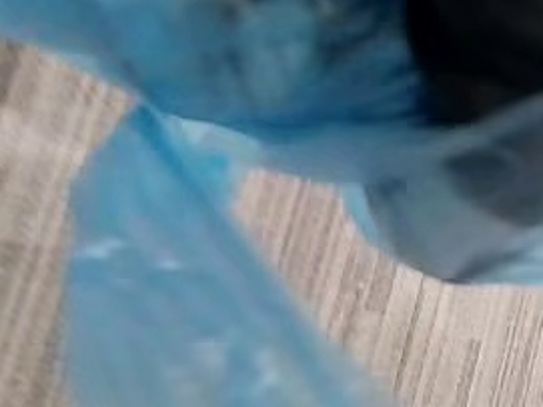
What depth does the camera see point column 511, row 61 at?
A. 126mm
B. 65mm
C. 33mm
D. 246mm
Answer:
B
quick q: point column 479, row 395 under 1500mm from the cam?
A. No
B. Yes
Answer:
B
How far is point column 295, row 21 from me, looking through this camera?
A. 348mm
B. 85mm
C. 705mm
D. 172mm
Answer:
B
Of the two, point column 9, row 187 and point column 505, row 153, which is closest to the camera?
A. point column 9, row 187
B. point column 505, row 153
Answer:
B
the depth at point column 233, row 33?
A. 43mm
B. 29mm
C. 92mm
D. 63mm
Answer:
C
What's the z-distance of point column 33, row 119 from the camera?
A. 561mm
B. 145mm
C. 286mm
Answer:
A
What's the straight distance from point column 505, row 153 over to point column 479, row 395?
A. 1807mm
B. 860mm
C. 3797mm
Answer:
B
